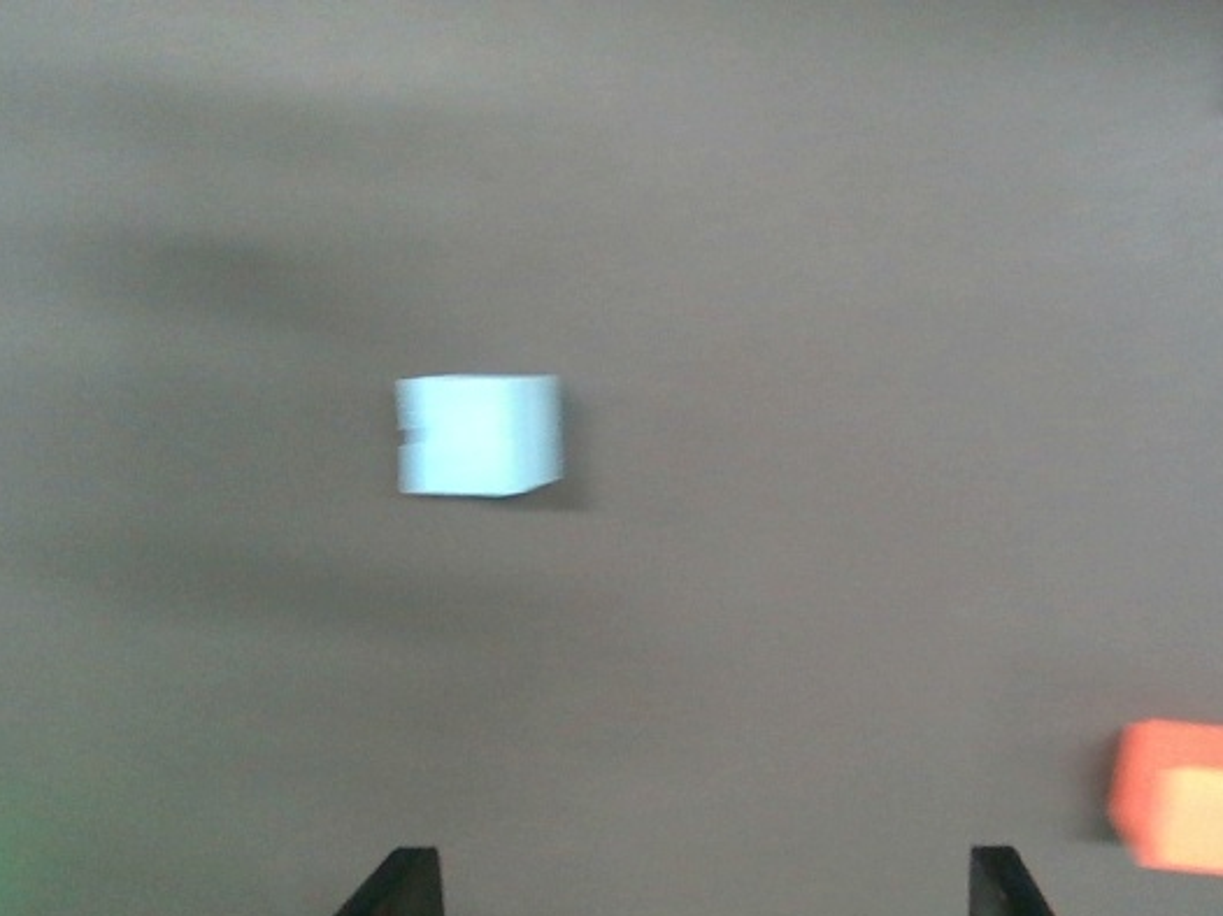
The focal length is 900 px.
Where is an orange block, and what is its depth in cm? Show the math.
Pixel: (1198, 791)
Opposite edges: (1193, 869), (1208, 726)
Size in pixels = sqrt((1208 - 1193)**2 + (869 - 726)**2) = 144 px
Actual size ~ 8.4 cm
Distance from the camera = focal length * actual size / size in pixels = 900 * 8.4 / 144 = 52.5 cm
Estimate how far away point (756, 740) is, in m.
0.572
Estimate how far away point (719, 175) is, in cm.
49.1
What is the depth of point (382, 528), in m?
0.558
